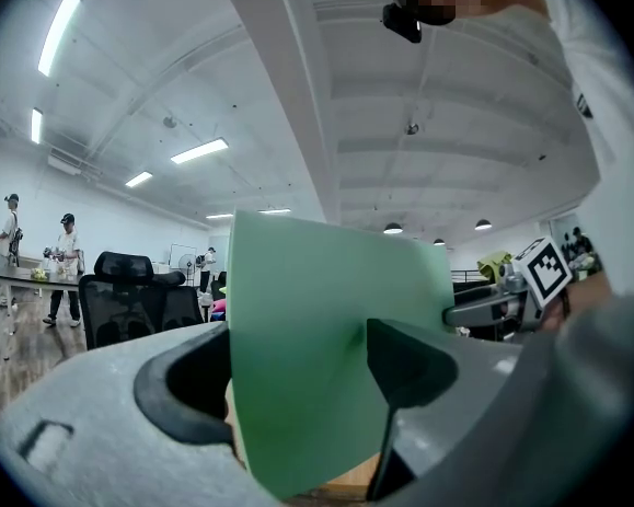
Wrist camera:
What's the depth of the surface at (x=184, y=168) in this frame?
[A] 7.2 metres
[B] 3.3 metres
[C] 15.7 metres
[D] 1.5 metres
B
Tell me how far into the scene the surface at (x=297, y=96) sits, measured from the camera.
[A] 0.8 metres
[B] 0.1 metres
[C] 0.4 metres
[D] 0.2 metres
A
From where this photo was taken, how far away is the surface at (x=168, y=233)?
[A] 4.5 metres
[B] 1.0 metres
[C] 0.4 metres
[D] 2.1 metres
A
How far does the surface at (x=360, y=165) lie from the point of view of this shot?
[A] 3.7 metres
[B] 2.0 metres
A
